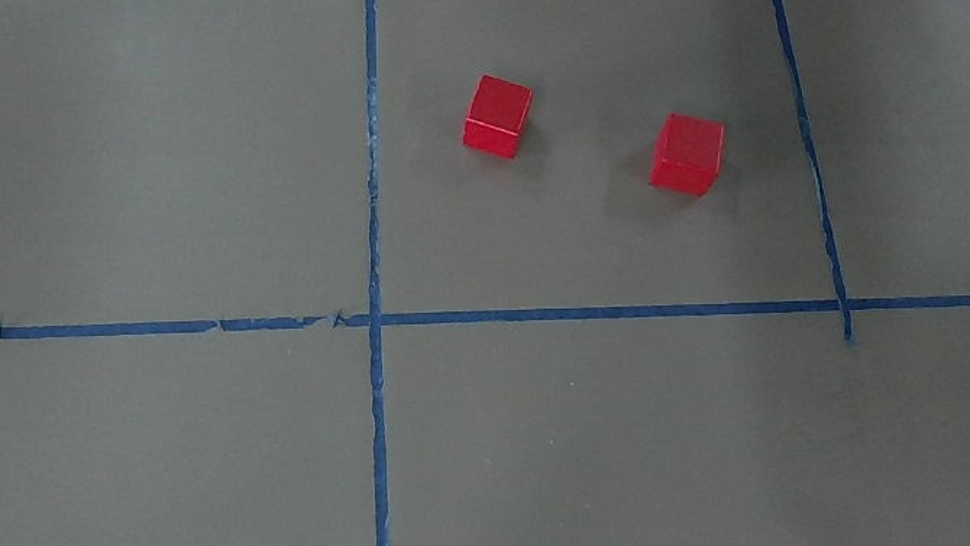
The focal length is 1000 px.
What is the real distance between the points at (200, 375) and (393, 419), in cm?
16.0
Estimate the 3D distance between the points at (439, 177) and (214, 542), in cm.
35.2
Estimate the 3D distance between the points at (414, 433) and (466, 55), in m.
0.358
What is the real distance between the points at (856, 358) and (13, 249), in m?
0.718
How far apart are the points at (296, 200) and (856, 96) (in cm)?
53.4
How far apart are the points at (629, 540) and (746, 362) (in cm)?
17.9
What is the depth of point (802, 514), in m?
0.784
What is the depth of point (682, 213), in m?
0.887
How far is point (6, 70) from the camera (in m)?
0.919
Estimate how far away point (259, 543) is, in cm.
76.0
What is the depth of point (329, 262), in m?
0.854
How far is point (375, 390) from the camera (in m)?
0.814
